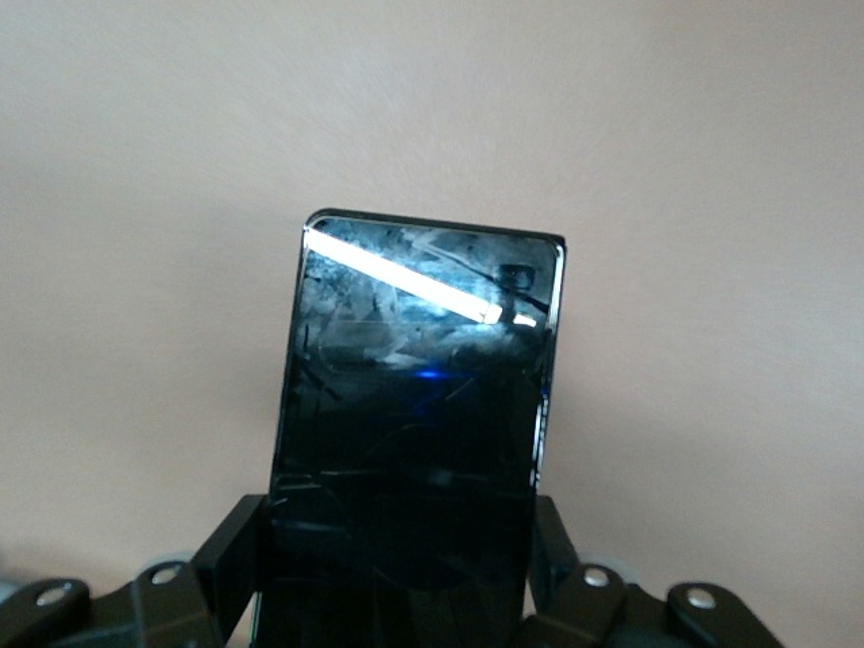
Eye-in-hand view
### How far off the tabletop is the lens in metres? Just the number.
0.217

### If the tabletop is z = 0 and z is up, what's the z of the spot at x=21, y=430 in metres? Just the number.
0.000

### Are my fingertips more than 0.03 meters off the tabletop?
yes

